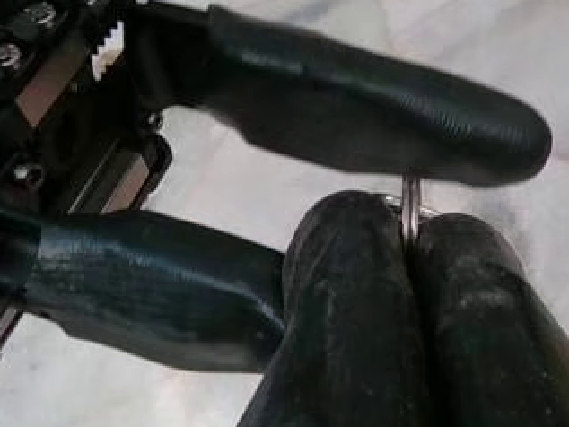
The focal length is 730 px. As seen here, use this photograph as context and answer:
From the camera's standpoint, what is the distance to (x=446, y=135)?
132 mm

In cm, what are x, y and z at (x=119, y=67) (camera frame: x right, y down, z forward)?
(-3.4, -3.0, 15.6)

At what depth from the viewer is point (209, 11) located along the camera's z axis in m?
0.157

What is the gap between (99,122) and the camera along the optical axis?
0.513 feet

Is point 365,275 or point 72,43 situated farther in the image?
point 72,43

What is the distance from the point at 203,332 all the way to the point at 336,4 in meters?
1.279

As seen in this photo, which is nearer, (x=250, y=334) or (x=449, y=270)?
(x=449, y=270)

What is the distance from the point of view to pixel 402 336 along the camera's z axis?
64 mm

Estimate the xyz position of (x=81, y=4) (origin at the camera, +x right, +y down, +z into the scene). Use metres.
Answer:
(-0.036, -0.038, 0.136)

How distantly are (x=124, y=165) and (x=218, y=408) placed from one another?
85.0 centimetres

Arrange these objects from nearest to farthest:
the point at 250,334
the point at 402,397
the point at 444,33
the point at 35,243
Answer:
the point at 402,397 → the point at 250,334 → the point at 35,243 → the point at 444,33

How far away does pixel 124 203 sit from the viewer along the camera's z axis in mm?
165

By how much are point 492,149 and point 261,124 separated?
0.178 ft

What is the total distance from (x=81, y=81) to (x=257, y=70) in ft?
0.112

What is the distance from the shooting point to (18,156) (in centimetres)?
13.7

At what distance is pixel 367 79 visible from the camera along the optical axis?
0.458ft

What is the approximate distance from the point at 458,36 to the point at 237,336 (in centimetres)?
115.1

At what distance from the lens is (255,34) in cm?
15.1

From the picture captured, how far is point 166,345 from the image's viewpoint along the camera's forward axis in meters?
0.121

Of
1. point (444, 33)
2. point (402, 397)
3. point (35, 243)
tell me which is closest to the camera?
point (402, 397)

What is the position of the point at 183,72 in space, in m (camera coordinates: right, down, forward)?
(-0.021, -0.031, 0.161)

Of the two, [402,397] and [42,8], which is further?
[42,8]

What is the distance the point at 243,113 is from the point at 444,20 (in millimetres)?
1130
